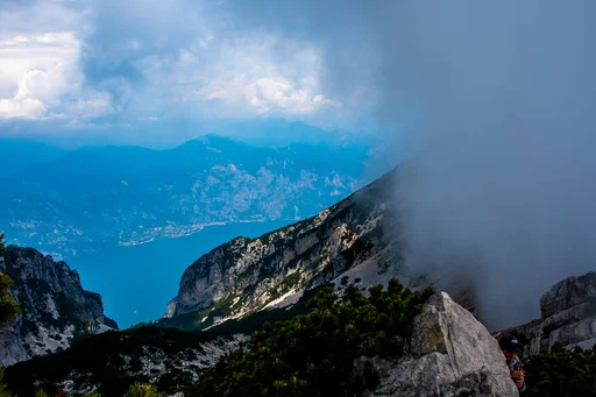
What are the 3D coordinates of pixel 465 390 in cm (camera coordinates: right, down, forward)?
(535, 616, 1205)

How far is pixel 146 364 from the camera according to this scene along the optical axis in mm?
69659

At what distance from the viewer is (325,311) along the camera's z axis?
54.0ft

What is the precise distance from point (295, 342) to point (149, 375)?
2303 inches

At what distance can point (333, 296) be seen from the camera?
62.4 feet

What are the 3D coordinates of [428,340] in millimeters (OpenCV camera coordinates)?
(4762, 5176, 13711)

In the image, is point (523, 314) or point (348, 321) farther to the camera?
point (523, 314)

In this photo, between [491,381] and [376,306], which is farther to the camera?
[376,306]

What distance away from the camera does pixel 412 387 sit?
42.3ft

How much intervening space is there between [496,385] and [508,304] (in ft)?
244

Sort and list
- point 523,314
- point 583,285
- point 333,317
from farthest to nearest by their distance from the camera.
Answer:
1. point 523,314
2. point 583,285
3. point 333,317

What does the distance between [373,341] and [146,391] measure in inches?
420

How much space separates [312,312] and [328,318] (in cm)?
92

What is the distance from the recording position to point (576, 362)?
18.6 m

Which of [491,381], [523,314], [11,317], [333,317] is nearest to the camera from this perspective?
[11,317]

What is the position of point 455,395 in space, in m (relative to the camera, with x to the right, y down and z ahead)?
(5.07, 6.33, 12.12)

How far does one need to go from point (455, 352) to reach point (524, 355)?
41140 millimetres

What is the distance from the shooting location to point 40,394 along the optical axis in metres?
6.20

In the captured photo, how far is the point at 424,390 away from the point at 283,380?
17.3 feet

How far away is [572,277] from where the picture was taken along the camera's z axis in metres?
57.2

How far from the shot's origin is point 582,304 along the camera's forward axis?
171 feet

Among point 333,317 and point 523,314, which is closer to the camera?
point 333,317

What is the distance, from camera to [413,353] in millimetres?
13805
